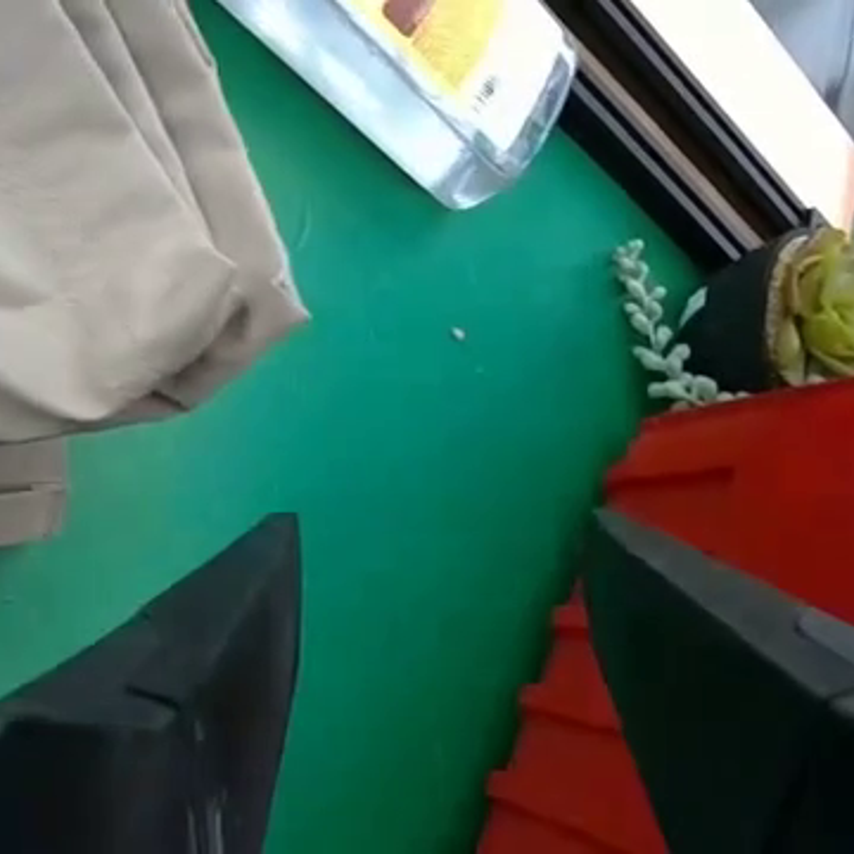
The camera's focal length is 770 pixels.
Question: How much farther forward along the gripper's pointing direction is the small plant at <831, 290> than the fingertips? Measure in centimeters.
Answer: 21.5 centimeters.

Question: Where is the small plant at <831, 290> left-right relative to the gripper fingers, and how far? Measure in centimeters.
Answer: From here, 17.9 centimeters to the right.

